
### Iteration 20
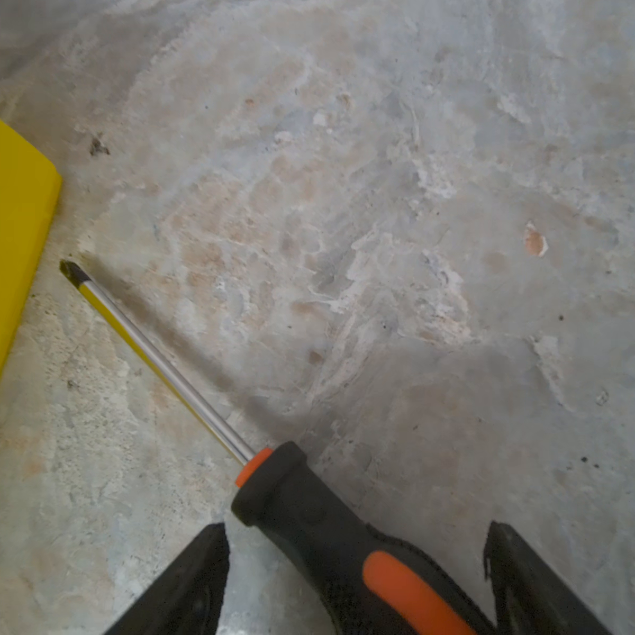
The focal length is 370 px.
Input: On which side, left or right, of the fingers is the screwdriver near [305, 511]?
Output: Hmm, left.

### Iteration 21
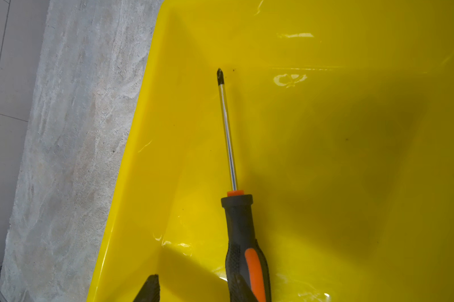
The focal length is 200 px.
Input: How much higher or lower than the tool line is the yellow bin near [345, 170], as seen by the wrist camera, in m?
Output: Nudge it 0.016m up.
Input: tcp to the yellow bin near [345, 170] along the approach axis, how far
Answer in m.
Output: Around 0.050m to go.
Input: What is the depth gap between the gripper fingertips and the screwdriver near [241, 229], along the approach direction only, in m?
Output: 0.036m in the pointing direction.
